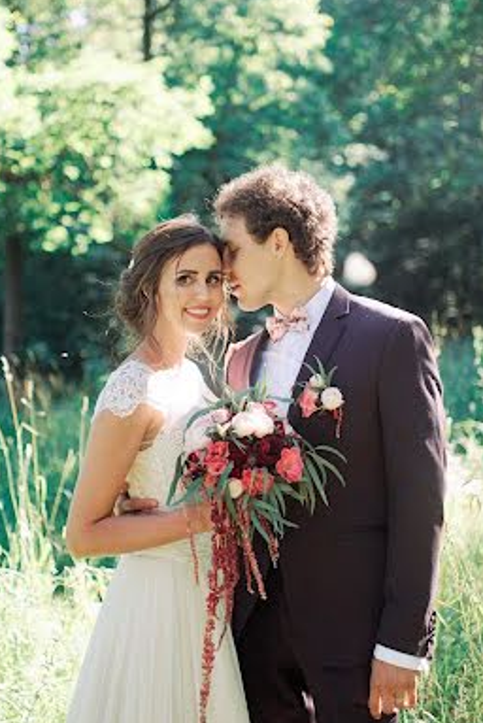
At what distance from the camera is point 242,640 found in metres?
3.56

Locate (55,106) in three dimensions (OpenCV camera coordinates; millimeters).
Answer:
(-1667, -2286, 10886)

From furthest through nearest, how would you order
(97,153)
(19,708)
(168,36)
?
(168,36) → (97,153) → (19,708)

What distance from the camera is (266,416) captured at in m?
3.03

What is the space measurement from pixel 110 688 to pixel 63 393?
983cm

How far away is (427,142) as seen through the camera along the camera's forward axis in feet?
69.8

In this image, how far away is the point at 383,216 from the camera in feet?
70.6

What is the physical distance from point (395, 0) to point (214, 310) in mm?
17890

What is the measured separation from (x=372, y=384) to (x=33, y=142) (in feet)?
25.7

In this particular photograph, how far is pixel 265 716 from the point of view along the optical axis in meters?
3.53

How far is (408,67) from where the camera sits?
14282 mm

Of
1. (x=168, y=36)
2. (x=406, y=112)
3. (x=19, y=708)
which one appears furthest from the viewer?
(x=406, y=112)

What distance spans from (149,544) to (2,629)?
5.80 feet

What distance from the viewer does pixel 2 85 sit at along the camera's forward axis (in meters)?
9.94

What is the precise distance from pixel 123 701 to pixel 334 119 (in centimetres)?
1677

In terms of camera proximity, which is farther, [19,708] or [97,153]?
[97,153]

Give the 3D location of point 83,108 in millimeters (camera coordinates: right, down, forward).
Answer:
(-1408, -2261, 10856)

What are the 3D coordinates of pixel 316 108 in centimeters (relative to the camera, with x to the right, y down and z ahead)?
(116, -394, 1902)

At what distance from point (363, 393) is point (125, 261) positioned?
14818mm

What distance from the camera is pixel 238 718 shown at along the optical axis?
3.44 m

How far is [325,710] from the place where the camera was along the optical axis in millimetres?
3298

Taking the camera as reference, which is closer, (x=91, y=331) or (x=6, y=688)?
(x=6, y=688)

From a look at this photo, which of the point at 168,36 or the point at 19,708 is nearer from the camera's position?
the point at 19,708
